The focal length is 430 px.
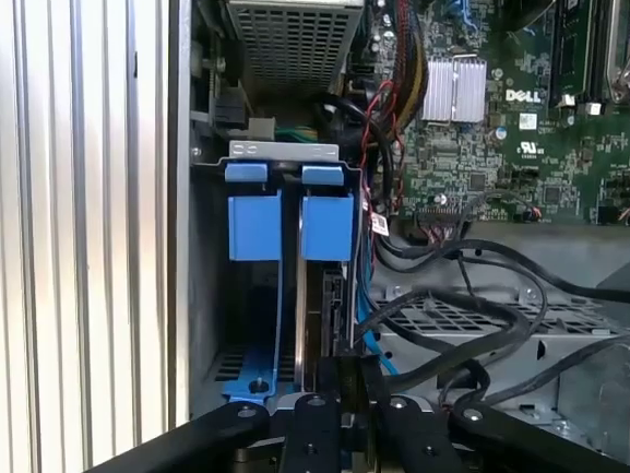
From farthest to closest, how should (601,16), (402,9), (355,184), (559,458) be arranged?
1. (601,16)
2. (402,9)
3. (355,184)
4. (559,458)

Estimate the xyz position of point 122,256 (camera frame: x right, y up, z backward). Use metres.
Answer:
(-0.145, -0.015, -0.323)

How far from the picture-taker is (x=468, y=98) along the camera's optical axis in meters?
0.307

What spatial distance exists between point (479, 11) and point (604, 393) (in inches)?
10.11

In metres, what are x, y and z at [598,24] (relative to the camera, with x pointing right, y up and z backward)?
(0.201, 0.150, -0.306)

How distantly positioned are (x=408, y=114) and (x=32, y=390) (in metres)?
0.336

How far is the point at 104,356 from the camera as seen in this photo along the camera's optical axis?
325mm

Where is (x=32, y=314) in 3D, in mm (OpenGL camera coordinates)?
(-212, -58, -318)

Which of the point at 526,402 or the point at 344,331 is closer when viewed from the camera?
the point at 344,331

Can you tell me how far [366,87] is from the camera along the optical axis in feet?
0.917

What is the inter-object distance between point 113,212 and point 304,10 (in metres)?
0.225

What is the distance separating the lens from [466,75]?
305mm

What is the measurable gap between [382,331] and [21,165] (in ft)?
0.925

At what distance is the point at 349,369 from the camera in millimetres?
136

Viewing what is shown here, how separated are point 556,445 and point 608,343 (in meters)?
0.159

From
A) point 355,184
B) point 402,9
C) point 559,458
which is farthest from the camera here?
point 402,9

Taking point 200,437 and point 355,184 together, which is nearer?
point 200,437

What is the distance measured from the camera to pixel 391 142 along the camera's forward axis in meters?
0.255

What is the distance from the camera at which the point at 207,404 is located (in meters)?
0.187

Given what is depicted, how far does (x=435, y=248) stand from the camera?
31.1 centimetres

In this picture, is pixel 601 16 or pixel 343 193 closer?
pixel 343 193

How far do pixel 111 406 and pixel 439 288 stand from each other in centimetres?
26.8

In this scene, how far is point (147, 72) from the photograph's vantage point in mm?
319
